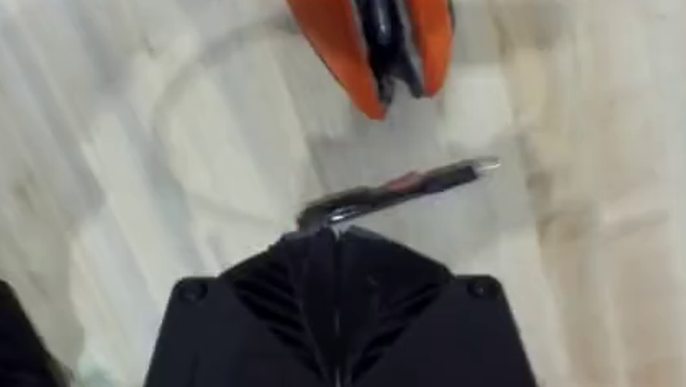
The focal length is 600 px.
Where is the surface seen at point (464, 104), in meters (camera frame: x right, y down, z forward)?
(0.080, -0.059, 0.397)

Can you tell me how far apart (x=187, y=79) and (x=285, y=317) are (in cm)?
27.0

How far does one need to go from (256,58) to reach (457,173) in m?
0.15

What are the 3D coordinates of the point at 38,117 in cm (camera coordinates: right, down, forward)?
(-20.3, -5.1, 39.7)

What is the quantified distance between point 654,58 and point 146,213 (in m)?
0.35

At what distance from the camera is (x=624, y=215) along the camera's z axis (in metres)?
0.43

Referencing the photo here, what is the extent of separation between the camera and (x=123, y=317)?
1.478 ft

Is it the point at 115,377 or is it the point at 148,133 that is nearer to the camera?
the point at 148,133

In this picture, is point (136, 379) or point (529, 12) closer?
point (529, 12)

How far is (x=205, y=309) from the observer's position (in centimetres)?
15.8

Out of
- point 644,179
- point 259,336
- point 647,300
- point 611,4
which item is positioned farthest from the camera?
point 647,300

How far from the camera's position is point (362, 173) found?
413mm

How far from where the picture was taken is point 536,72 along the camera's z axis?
1.283ft

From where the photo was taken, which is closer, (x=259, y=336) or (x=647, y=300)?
(x=259, y=336)

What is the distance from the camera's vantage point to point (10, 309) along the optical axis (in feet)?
1.44

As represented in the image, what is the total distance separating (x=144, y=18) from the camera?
377 mm

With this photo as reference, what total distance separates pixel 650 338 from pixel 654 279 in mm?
52

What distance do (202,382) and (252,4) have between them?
0.29 meters

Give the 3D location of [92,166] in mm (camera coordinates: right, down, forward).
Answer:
(-172, -19, 409)

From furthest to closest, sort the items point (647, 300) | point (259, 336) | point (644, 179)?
point (647, 300) → point (644, 179) → point (259, 336)

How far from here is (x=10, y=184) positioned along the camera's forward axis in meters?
0.41

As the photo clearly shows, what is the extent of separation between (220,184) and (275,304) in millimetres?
264

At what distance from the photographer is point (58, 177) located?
0.41 metres
